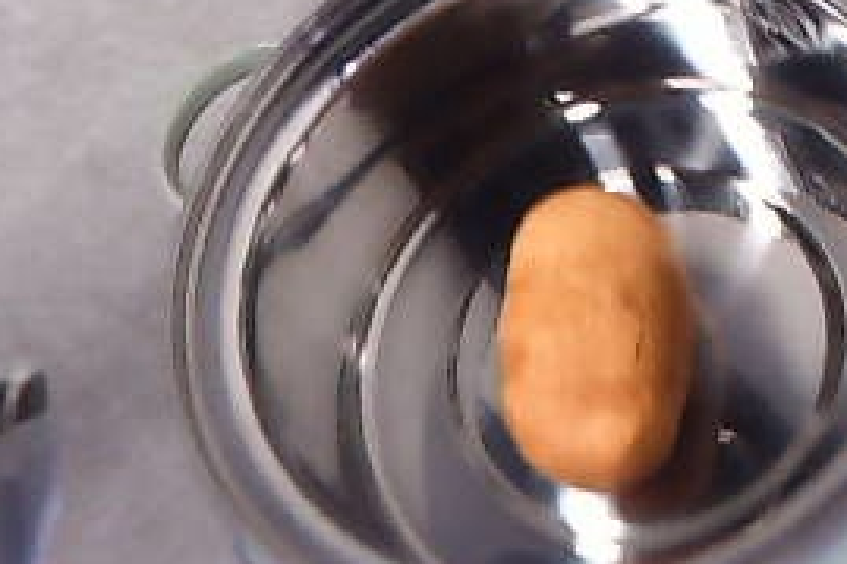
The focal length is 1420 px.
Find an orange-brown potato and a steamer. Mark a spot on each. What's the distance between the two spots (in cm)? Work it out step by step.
Orange-brown potato: at (596, 335), depth ≈ 39.9 cm
Steamer: at (206, 300), depth ≈ 41.1 cm
Offset across the image ≈ 11.3 cm
Depth offset = 41.1 − 39.9 = 1.2 cm
Straight-line distance = √(offset across the image² + depth offset²) = √(11.3² + 1.2²) = 11.4 cm
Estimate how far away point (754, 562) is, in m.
0.328
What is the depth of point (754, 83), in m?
0.460
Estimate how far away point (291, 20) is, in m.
0.658
